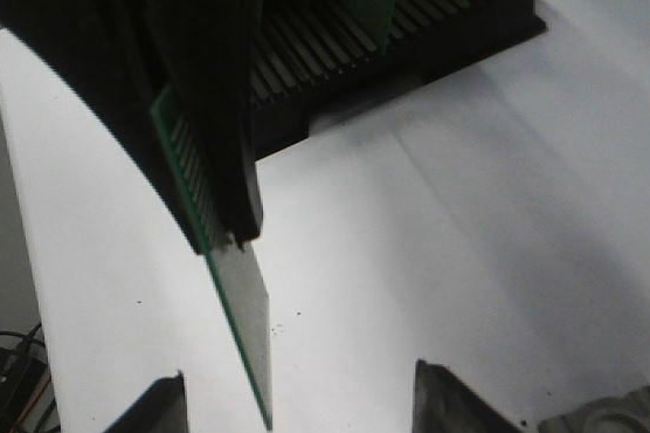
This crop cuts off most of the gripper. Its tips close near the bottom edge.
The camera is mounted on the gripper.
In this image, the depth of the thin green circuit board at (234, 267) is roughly 0.14 m.
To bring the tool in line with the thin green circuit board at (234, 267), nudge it left.
